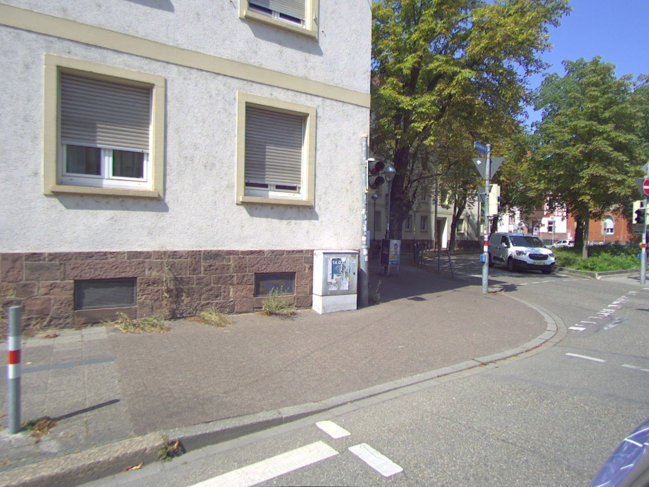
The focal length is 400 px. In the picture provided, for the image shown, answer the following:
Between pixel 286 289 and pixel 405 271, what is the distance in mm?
8859

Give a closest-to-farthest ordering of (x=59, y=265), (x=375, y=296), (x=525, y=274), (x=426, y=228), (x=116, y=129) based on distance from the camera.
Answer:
1. (x=59, y=265)
2. (x=116, y=129)
3. (x=375, y=296)
4. (x=525, y=274)
5. (x=426, y=228)

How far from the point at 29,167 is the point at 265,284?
3793 millimetres

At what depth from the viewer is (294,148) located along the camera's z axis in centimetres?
745

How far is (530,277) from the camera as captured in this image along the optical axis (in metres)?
15.5

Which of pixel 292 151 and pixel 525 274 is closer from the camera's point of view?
pixel 292 151

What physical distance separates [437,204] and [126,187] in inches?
1633

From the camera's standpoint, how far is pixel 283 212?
7211 millimetres

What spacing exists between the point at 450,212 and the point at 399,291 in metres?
38.1

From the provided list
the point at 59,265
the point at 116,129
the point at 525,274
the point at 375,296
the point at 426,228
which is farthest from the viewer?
the point at 426,228

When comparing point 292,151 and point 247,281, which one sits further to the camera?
point 292,151

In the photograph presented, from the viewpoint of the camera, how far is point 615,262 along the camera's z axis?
747 inches

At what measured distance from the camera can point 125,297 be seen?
5.86m

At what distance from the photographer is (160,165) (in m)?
6.03

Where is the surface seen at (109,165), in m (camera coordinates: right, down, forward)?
(-3.19, -1.11, 5.86)

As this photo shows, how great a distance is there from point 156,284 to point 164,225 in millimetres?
871

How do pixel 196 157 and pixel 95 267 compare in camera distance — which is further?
pixel 196 157

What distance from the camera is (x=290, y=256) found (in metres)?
7.22

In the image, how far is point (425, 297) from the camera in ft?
30.8

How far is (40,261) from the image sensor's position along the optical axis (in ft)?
17.2

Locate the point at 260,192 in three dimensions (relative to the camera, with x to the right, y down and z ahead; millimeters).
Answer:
(-1150, -870, 7163)

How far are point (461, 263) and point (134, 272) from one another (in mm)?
19552

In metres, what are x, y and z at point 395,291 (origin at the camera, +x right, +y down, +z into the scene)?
(1.71, 1.12, 9.81)
